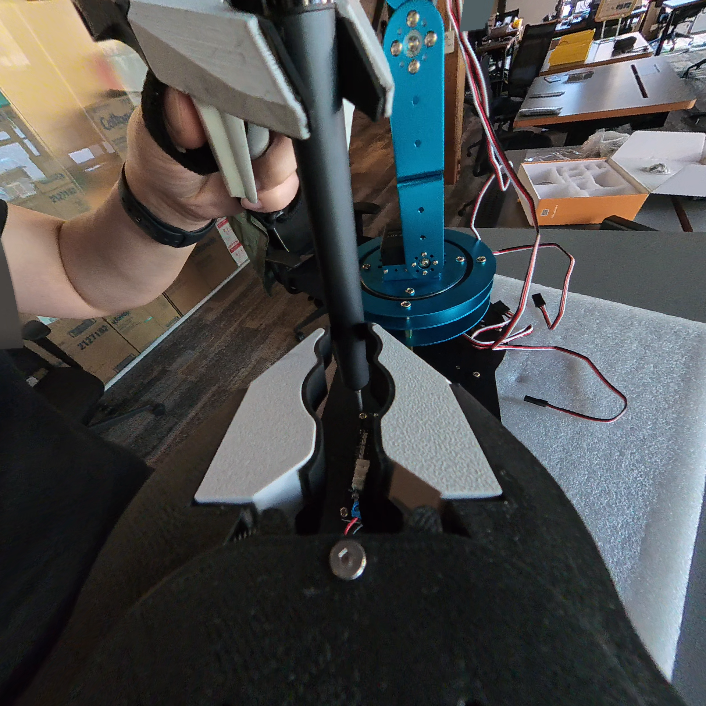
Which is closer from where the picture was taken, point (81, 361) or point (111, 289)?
point (111, 289)

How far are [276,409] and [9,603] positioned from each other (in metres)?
0.26

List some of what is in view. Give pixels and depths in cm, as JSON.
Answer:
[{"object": "screwdriver", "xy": [332, 229], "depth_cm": 10.1}, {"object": "orange box", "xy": [580, 191], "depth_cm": 96.0}, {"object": "upright bracket", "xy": [418, 125], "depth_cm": 14.6}]

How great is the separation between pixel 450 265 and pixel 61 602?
363 mm

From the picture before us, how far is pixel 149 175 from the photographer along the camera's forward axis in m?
0.17

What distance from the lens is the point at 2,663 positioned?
6.92 inches

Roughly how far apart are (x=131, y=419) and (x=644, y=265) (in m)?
2.21

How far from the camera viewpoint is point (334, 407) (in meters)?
0.24

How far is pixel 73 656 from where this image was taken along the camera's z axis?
0.04m

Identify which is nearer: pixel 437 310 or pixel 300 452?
pixel 300 452

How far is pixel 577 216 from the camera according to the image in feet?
3.06

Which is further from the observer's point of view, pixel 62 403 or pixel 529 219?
pixel 62 403

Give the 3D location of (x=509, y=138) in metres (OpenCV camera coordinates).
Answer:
(1.061, -1.450, 2.005)

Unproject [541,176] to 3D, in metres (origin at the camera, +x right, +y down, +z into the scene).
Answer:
(0.718, -0.675, 1.131)

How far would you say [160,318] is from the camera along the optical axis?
2240 mm

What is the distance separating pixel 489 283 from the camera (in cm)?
20.0

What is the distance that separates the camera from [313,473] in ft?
0.24

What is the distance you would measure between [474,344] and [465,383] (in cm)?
3.7
